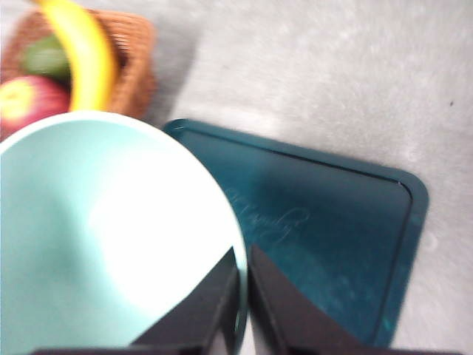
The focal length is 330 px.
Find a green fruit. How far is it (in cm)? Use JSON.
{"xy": [45, 58], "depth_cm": 35.7}
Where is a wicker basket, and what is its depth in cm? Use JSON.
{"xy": [130, 31], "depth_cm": 34.7}
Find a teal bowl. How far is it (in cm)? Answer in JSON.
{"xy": [117, 222], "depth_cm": 17.1}
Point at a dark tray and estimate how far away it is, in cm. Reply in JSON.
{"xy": [337, 221], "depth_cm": 29.1}
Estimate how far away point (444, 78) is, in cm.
30.5
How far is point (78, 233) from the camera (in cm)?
17.2
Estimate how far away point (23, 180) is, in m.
0.144
